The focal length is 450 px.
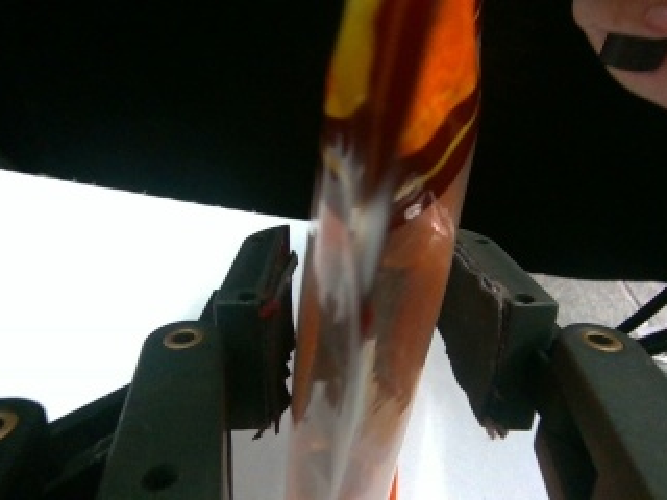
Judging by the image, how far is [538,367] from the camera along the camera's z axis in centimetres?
7.8

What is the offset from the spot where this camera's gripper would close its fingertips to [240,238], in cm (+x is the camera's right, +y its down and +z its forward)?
(-7.2, -1.6, 20.1)

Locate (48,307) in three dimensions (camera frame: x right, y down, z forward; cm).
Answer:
(-15.4, 3.1, 24.0)

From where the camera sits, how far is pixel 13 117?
1078mm

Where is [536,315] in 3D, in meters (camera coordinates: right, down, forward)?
(0.034, 0.011, 0.076)

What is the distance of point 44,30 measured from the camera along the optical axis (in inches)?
36.59

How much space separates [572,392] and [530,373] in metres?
0.013

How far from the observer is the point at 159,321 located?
0.241m

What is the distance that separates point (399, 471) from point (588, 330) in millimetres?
138

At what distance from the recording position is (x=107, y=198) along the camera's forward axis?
33.8 centimetres

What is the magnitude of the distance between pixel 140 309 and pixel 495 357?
21.6cm

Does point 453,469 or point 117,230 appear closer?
point 453,469

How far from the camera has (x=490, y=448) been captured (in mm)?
202

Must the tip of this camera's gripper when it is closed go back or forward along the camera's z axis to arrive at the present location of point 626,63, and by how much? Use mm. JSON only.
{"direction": "forward", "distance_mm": 95}

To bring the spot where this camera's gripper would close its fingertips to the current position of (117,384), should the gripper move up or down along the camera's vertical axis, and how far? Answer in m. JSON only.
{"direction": "down", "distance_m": 0.054}

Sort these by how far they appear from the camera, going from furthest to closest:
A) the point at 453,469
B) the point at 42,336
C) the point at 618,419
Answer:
the point at 42,336, the point at 453,469, the point at 618,419

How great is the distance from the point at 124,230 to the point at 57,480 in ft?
0.903

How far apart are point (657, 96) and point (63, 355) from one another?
1.034ft

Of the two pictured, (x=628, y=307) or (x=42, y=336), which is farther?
(x=628, y=307)

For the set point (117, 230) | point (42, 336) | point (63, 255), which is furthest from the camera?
point (117, 230)

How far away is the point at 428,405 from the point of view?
218mm

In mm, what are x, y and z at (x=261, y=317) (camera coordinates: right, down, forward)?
(-12, 12, 77)

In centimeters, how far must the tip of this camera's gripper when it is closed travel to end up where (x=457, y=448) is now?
12.7

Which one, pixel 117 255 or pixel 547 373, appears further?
pixel 117 255

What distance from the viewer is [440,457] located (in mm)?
196

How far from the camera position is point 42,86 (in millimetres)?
1005

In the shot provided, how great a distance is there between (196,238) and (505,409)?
0.858 feet
